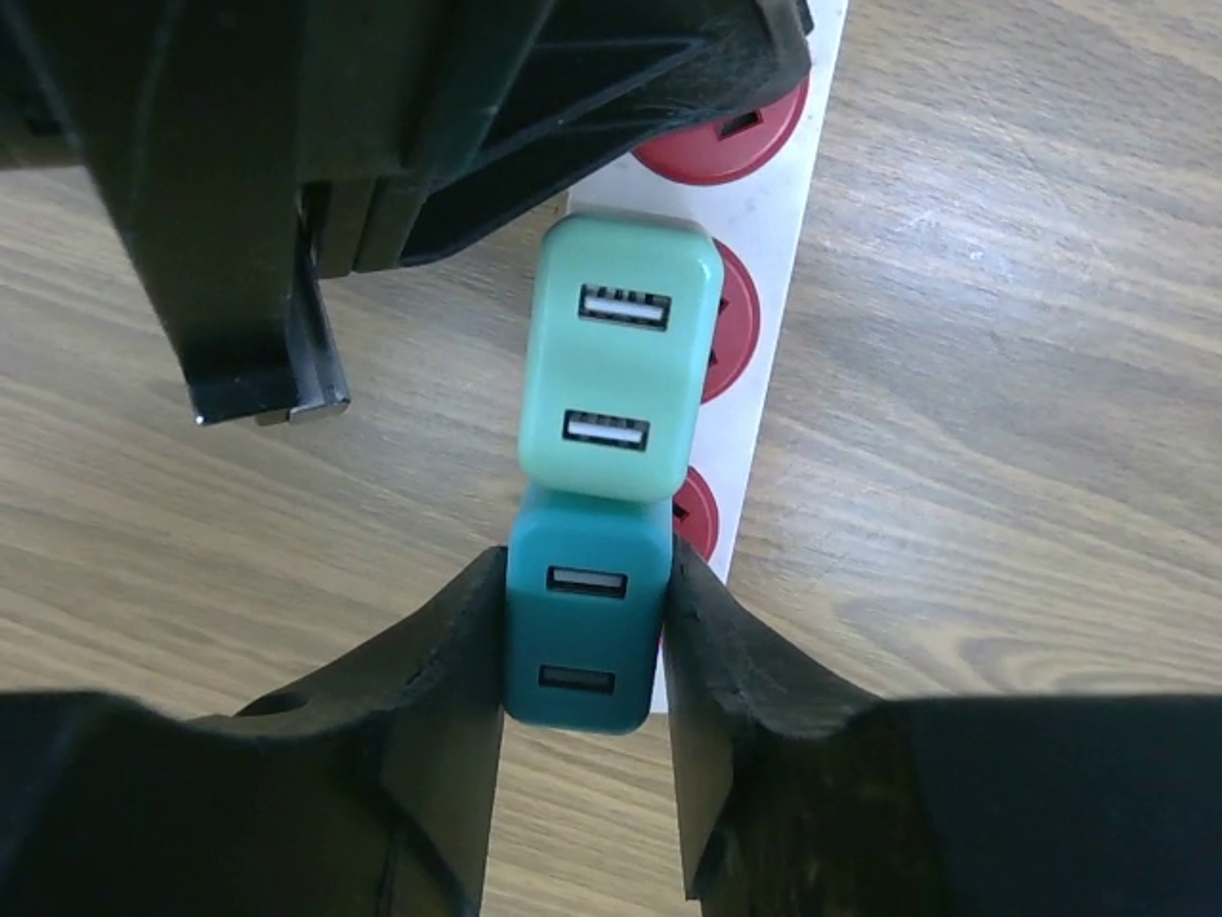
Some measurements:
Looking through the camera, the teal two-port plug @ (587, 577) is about twelve centimetres away.
